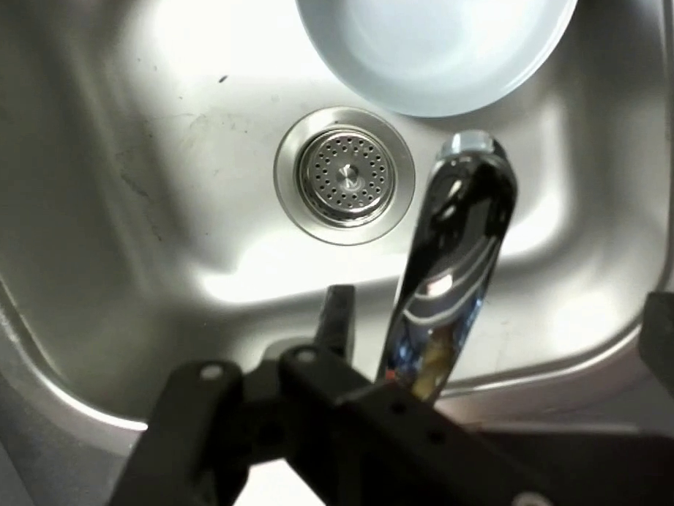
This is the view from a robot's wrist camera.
Seen from the camera, of the drain @ (345, 176) and the faucet @ (448, 263) the further one is the drain.
The distance from the camera to the spot at (305, 252) is 48cm.
The distance between the lens and the pale bowl @ (437, 52) is 39cm.
The camera depth at the spot at (221, 261) is 49cm.
The distance from the camera to the spot at (75, 397) is 38cm.
Relative to the spot at (47, 378), the spot at (180, 335) is further back by 9cm.
Relative to the camera, the spot at (563, 203) sits at a depth of 40cm.
